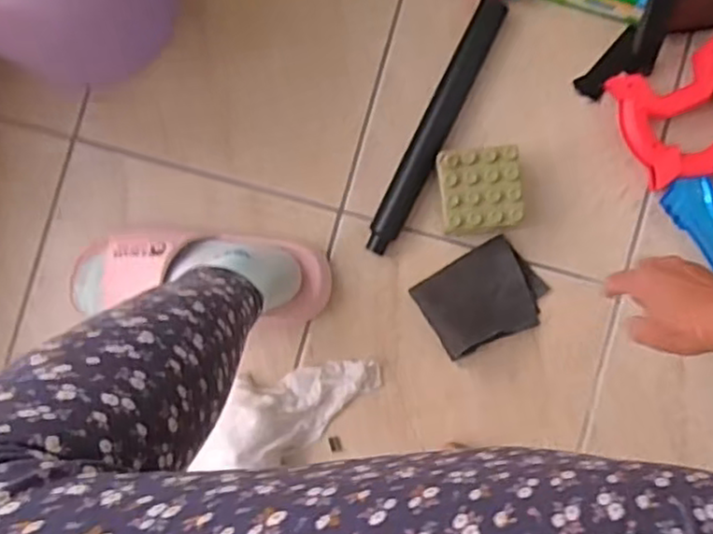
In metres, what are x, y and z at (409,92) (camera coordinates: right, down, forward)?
(0.057, -0.187, 0.743)

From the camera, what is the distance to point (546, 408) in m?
0.719

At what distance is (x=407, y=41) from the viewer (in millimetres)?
743

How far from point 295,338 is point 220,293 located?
0.760 ft

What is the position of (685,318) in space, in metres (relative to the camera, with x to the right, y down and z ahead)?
(0.253, 0.040, 0.531)

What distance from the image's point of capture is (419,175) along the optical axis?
2.354ft

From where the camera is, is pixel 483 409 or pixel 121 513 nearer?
pixel 121 513

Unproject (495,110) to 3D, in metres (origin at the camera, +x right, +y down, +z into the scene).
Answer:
(0.146, -0.164, 0.724)

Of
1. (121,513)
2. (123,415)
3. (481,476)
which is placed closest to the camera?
(121,513)

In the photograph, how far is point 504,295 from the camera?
0.699m

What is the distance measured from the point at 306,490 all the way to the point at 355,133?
1.619 feet

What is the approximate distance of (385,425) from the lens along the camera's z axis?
0.725 meters

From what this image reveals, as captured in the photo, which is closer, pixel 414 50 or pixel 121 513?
pixel 121 513

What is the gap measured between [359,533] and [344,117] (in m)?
0.532

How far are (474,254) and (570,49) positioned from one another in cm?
24.0

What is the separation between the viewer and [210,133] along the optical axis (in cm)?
75.3

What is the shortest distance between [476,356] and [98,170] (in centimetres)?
45.2

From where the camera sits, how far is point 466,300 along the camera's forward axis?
0.679 m

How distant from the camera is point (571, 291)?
71.7cm

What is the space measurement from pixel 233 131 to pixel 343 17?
17.1 cm

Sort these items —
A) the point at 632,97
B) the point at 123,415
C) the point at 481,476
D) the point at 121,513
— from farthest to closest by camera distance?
the point at 632,97 > the point at 123,415 > the point at 481,476 > the point at 121,513

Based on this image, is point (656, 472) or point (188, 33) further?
point (188, 33)

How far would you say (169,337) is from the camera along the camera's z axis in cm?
42.9
